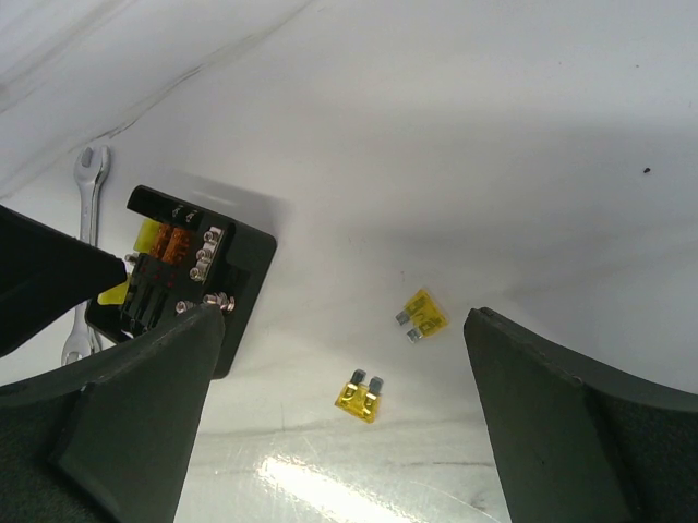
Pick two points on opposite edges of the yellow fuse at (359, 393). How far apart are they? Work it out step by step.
Physical size ≈ 1.8 cm
Opposite edges: (344, 386), (378, 403)
Apparent size = √((378 - 344)² + (403 - 386)²) = 38 px
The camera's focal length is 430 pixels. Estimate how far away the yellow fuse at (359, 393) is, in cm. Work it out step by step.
Depth = focal length · physical size / apparent size = 430 · 1.8 / 38 = 20.4 cm
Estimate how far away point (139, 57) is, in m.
0.325
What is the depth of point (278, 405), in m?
0.211
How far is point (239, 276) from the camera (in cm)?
22.0
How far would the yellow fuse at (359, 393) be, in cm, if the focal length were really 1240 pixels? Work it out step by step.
Depth = focal length · physical size / apparent size = 1240 · 1.8 / 38 = 58.7 cm
